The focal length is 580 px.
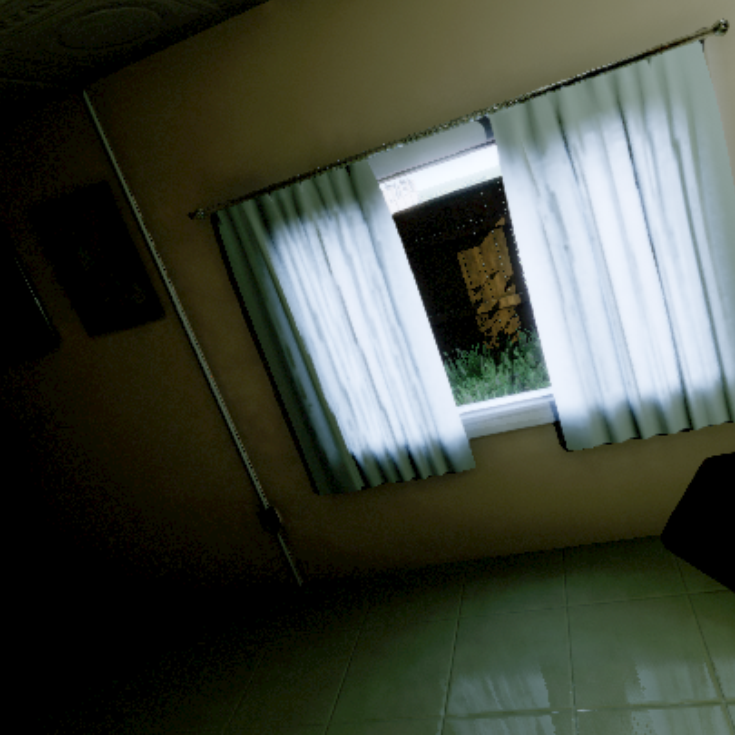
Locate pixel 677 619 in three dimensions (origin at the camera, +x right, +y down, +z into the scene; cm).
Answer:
(125, 101, 231)

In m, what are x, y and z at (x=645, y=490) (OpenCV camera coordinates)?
(1.32, 0.58, 2.70)

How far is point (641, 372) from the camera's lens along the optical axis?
2.46 metres

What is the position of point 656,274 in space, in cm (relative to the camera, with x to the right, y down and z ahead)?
(119, -38, 229)

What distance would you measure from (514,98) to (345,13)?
2.52 feet

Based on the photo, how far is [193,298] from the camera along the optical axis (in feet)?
9.68

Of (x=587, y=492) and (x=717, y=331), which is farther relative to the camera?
(x=587, y=492)

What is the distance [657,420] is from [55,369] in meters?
3.14

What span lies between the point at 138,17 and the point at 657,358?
2427 millimetres

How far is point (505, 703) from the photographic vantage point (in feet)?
7.44

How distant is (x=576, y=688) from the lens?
7.25 feet

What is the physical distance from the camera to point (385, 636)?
283cm

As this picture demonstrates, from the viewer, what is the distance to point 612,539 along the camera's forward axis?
2847mm

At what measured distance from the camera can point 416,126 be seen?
236 cm

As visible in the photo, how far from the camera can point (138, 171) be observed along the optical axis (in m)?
2.77

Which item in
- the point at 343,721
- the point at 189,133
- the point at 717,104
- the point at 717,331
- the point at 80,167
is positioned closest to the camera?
the point at 717,104

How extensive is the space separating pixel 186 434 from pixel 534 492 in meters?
1.88

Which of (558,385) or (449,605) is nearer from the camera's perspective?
(558,385)

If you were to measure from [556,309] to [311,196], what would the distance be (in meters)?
1.17

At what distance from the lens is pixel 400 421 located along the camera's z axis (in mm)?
2828

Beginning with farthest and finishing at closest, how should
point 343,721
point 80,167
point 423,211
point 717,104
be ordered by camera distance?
point 423,211
point 80,167
point 343,721
point 717,104

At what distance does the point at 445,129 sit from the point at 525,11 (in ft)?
1.69

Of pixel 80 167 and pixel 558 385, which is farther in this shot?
pixel 80 167
